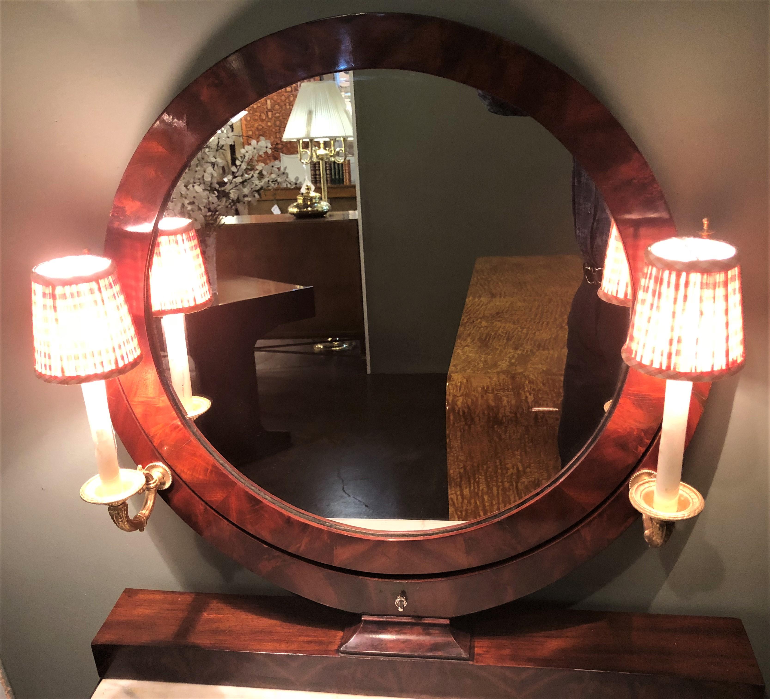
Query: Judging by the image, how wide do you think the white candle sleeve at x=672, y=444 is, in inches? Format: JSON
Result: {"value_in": 0.9}
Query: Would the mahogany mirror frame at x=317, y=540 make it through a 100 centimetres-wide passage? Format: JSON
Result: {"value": true}
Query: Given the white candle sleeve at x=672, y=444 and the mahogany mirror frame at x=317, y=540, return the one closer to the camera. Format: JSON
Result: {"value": "white candle sleeve"}
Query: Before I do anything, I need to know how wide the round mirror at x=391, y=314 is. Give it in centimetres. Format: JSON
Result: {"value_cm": 69.1}
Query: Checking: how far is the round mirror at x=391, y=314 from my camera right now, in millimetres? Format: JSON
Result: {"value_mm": 1087}
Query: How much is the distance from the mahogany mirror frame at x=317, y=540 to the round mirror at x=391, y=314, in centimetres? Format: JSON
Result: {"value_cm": 28.8}
